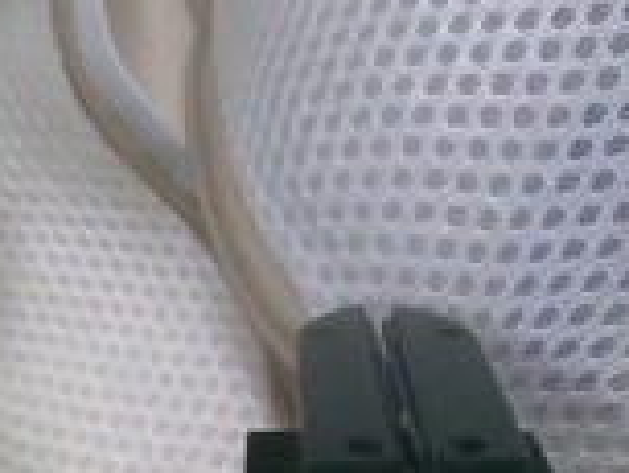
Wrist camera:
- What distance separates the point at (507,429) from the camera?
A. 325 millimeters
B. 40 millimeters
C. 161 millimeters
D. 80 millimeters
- D
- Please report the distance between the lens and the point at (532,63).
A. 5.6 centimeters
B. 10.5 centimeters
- B
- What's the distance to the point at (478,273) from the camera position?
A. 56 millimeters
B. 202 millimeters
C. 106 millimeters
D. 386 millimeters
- C
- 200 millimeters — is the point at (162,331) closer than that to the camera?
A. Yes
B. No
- A
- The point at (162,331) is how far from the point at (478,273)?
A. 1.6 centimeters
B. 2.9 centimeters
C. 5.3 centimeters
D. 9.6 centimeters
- C
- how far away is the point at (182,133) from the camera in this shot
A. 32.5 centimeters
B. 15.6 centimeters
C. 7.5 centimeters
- B
